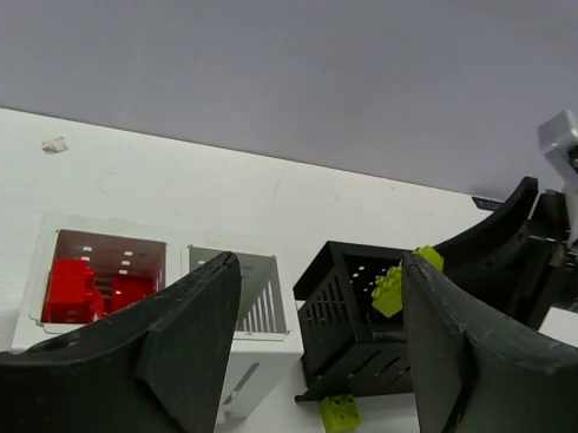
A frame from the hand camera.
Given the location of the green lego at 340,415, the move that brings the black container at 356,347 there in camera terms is 1.3 centimetres to the left, 8.7 centimetres down and 6.5 centimetres forward.
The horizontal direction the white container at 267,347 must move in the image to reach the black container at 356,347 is right.
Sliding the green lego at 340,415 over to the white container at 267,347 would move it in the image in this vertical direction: up.
